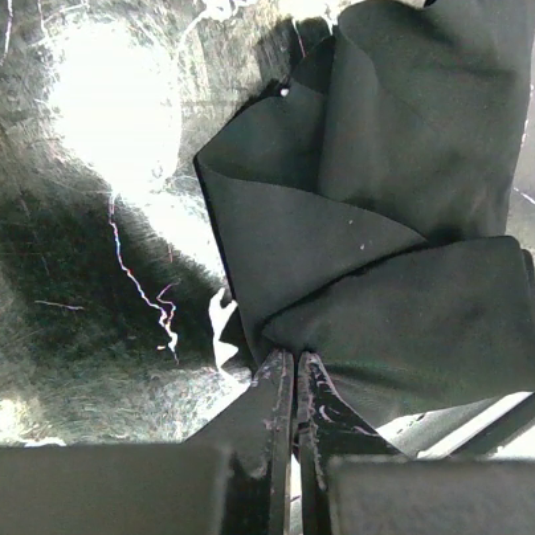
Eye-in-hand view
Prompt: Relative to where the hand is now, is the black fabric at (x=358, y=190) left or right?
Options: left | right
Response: right

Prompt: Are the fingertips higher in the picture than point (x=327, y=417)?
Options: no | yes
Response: yes

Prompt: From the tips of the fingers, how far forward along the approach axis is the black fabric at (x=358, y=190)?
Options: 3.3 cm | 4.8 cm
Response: 3.3 cm

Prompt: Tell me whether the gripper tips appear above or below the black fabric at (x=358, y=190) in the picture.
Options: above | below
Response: below

